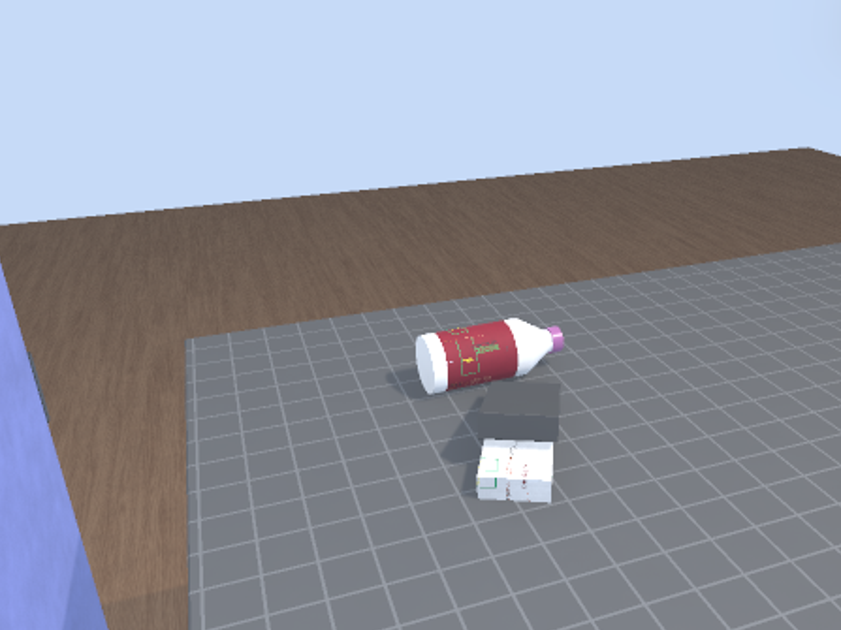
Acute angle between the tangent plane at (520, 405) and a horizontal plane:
15°
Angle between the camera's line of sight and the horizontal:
24°
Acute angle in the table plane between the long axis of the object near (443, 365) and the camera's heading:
73°
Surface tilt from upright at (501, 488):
1°
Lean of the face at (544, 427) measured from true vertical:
16°
